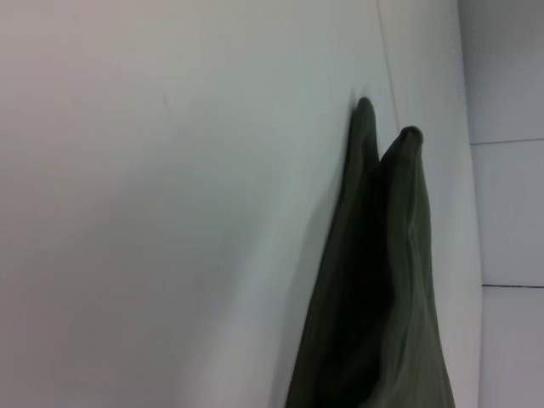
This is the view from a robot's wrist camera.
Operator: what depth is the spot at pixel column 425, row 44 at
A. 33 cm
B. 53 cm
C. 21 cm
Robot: B
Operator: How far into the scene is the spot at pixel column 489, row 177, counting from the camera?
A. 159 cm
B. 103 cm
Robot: B
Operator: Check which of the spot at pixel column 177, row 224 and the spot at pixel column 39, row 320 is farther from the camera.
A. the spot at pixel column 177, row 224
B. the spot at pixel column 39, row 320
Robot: A
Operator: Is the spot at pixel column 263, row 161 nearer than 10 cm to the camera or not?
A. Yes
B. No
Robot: B
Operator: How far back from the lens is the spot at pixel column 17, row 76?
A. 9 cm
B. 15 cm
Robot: A
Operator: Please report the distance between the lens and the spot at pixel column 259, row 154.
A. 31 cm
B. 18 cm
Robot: B
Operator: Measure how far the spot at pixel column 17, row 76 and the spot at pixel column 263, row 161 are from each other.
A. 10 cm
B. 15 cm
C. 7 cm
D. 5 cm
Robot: A
